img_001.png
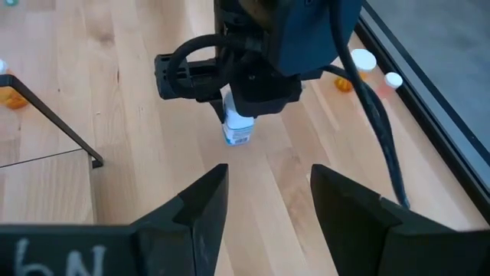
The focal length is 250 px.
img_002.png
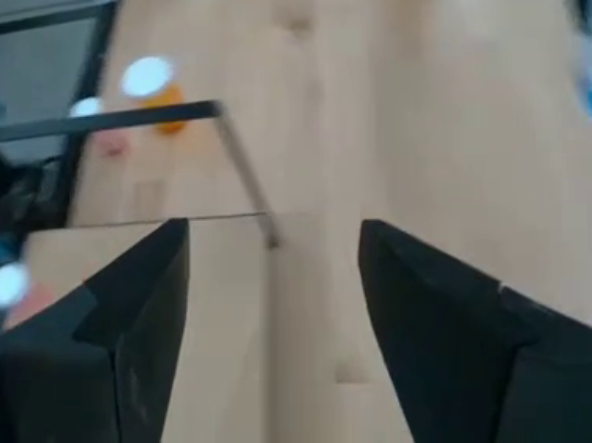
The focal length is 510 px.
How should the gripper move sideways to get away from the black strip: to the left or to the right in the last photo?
right
